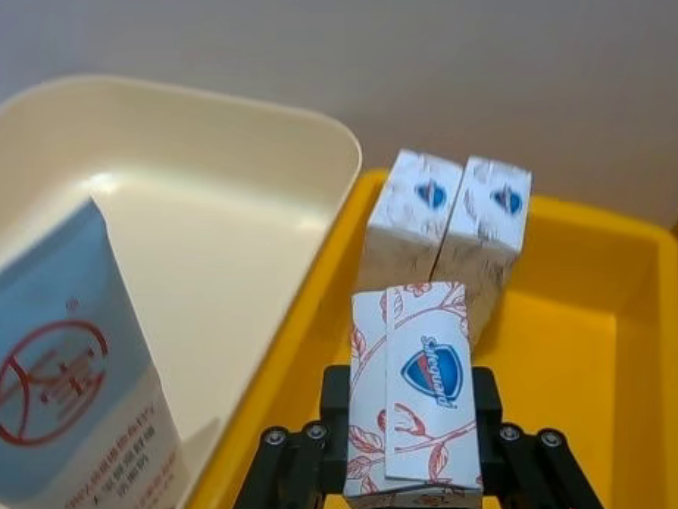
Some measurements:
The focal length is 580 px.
For this image, determine the depth of the upright carton at [409, 344]. No need to be exact. 0.15 meters
How far away does point [318, 493] sit from the point where this was shot? No need to be exact. 0.14 meters
From the camera, how far is point [665, 190]? No need to be exact. 0.33 meters
how far apart the upright carton at [409, 344] and point [665, 190]
No need to be exact. 0.25 meters
Now find how far point [443, 378] is from point [15, 91]. No need to be exact. 0.45 meters
Can you tell how far point [474, 414] is from the camera? No need to be exact. 0.14 meters
Is the gap between the camera and point [253, 428] smaller than 0.18 meters? No
